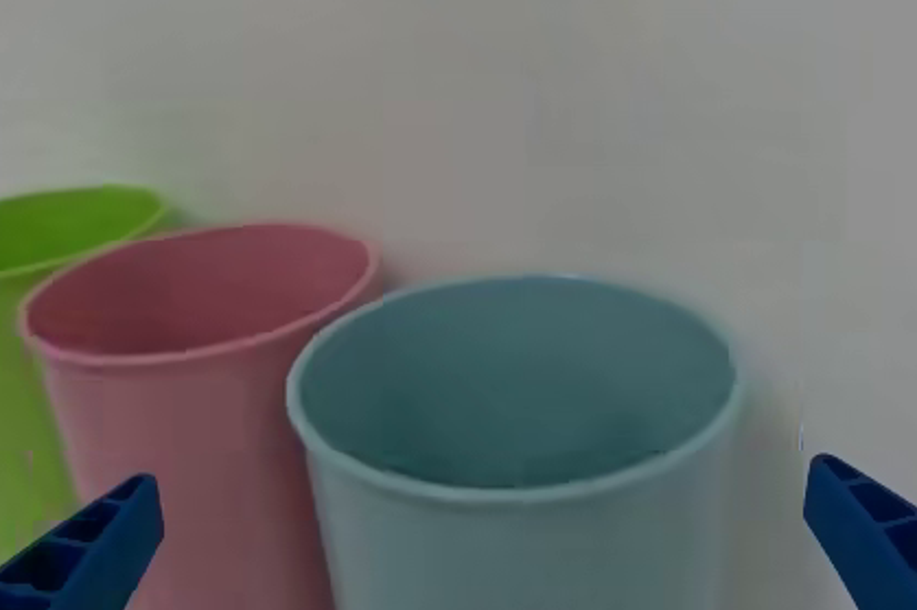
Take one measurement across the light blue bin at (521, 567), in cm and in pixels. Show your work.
True span ≈ 13.7 cm
Edge pixels: (340, 608), (716, 608)
Span in the image = 716 - 340 = 376 px
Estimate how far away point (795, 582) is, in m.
0.398
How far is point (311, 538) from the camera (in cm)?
39.3
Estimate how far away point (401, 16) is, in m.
0.414
